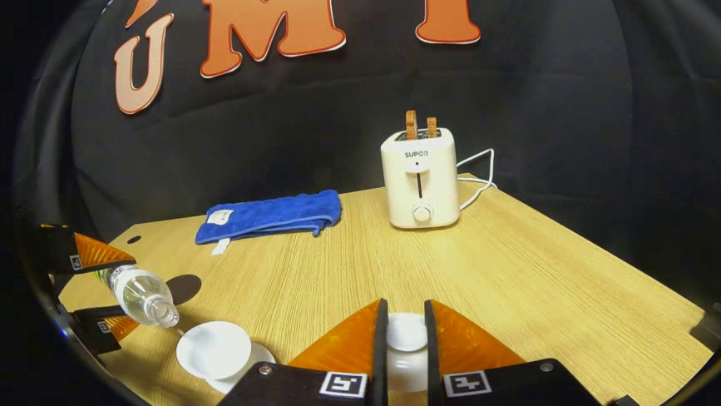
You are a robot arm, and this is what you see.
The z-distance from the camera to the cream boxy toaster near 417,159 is 0.427 meters.
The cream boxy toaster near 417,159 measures 0.123 meters across.
